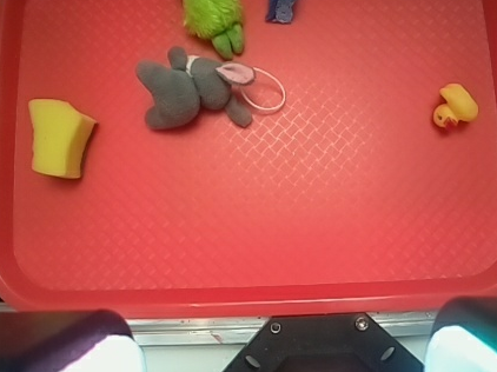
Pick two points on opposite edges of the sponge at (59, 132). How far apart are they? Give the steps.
True size ≈ 5.6 cm
Endpoints: (52, 175), (64, 102)
Size in pixels = sqrt((64 - 52)^2 + (175 - 102)^2) = 74 px
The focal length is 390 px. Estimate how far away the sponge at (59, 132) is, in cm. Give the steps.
Depth = focal length * true size / size in pixels = 390 * 5.6 / 74 = 29.5 cm
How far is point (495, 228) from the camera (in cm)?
30.2
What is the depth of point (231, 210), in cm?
30.6
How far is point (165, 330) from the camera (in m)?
0.297
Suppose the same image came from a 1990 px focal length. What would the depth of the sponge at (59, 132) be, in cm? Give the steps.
Depth = focal length * true size / size in pixels = 1990 * 5.6 / 74 = 150.6 cm
